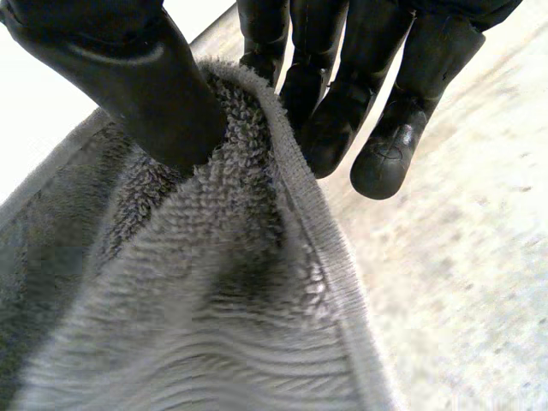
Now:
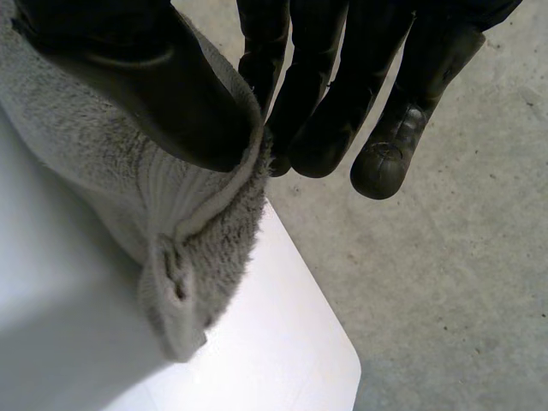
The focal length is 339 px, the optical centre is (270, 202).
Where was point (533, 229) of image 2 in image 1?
out of view
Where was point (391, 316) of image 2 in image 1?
out of view
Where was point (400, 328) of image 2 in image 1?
out of view
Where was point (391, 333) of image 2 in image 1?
out of view
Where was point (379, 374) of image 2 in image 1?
out of view
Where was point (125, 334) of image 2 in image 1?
out of view
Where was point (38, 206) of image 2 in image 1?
out of view
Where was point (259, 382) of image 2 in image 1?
out of view
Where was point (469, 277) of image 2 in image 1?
out of view
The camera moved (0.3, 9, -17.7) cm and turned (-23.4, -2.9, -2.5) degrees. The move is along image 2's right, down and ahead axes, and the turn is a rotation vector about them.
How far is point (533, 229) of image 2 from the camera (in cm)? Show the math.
Match in image 1: out of view, so can't triangulate
Depth by eye ≈ 65.1 cm
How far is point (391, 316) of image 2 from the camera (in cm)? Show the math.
Match in image 1: out of view, so can't triangulate
Depth by eye ≈ 77.4 cm
